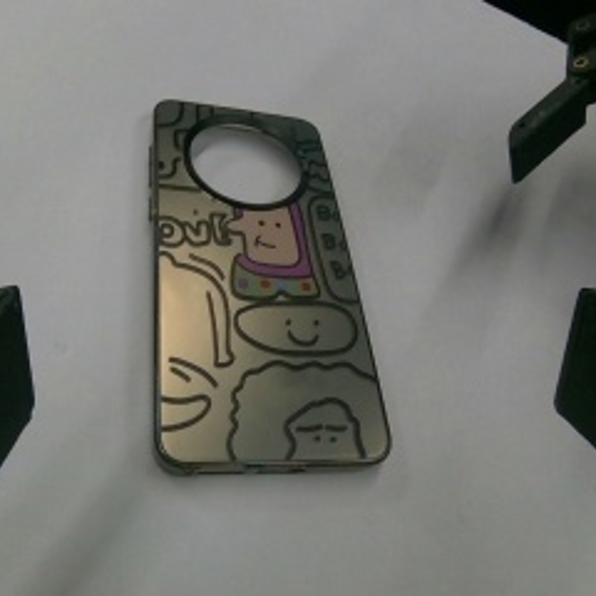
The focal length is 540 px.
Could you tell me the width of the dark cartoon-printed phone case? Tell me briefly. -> 0.077 meters wide.
